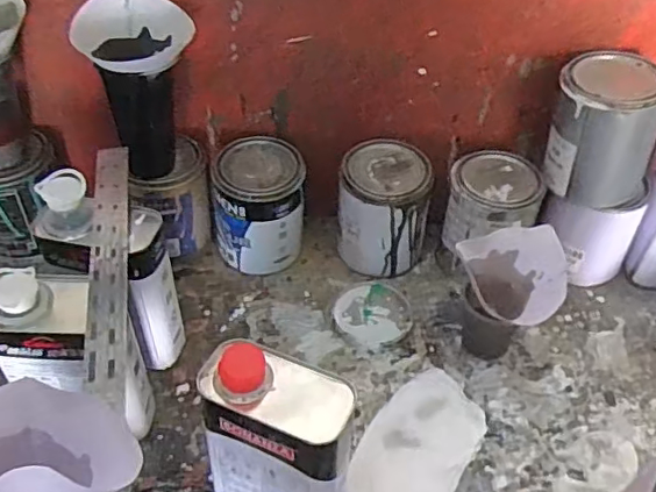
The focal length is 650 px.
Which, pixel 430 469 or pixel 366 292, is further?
pixel 366 292

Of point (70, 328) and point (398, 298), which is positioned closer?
point (70, 328)

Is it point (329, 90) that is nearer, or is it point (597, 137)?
point (597, 137)

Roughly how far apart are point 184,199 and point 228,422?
1.066 ft

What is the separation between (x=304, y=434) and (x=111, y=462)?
0.466 ft

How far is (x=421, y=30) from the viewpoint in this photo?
2.280 feet

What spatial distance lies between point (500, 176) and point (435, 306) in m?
0.170

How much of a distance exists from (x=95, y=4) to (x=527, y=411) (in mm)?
595

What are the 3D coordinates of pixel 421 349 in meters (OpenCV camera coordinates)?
(0.105, 0.116, 0.735)

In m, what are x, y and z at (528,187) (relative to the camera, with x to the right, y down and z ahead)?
(0.226, -0.066, 0.738)

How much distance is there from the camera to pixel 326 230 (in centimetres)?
84.3

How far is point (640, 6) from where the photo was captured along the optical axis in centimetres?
67.4

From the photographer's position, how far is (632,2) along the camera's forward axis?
2.204 ft

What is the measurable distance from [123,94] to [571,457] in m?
0.558

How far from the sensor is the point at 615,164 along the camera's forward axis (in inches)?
27.82

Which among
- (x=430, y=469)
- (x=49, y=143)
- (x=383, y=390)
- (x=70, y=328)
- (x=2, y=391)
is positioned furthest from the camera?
(x=49, y=143)

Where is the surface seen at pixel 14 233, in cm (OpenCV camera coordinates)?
(-36.5, -1.5, 75.5)

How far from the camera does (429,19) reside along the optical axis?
2.243ft

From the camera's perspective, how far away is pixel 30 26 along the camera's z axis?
0.666 meters

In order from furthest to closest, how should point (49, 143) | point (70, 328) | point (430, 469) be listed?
1. point (49, 143)
2. point (430, 469)
3. point (70, 328)

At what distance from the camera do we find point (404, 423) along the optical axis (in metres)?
0.656

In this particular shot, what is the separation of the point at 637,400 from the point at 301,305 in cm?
38.0

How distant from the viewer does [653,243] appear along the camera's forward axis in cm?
78.0
